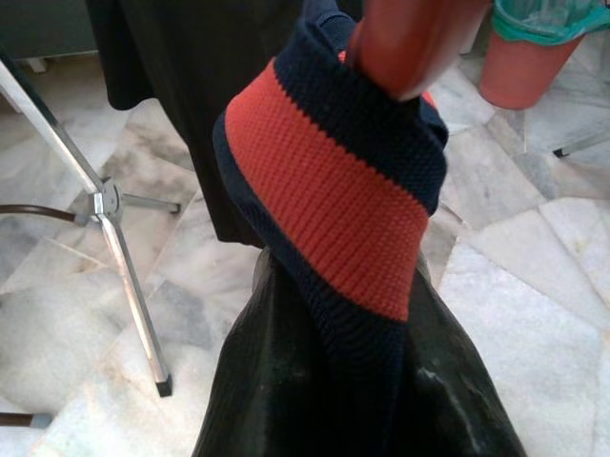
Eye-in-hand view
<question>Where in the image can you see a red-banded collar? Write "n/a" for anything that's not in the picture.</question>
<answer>(335, 214)</answer>
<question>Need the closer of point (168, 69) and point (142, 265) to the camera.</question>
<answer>point (168, 69)</answer>
